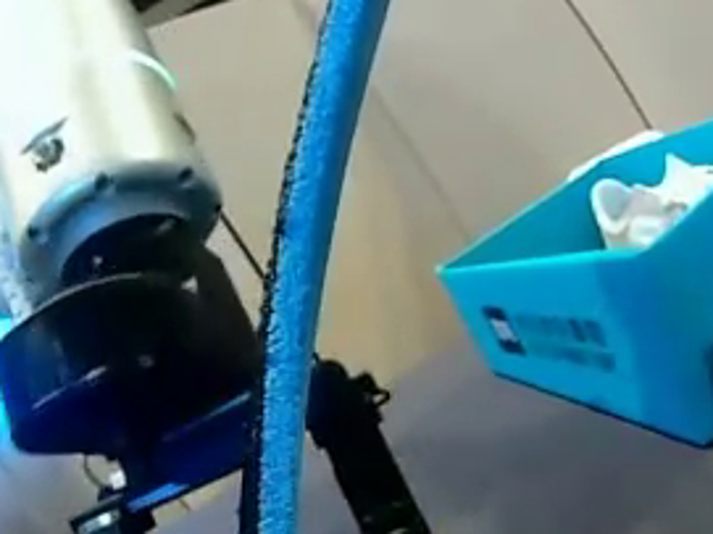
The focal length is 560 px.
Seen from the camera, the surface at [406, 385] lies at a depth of eighty centimetres.
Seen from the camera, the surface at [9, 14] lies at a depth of twenty-three centimetres.
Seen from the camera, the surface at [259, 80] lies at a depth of one hundred seventy-one centimetres.
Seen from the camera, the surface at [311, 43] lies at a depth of one hundred eighty-four centimetres.
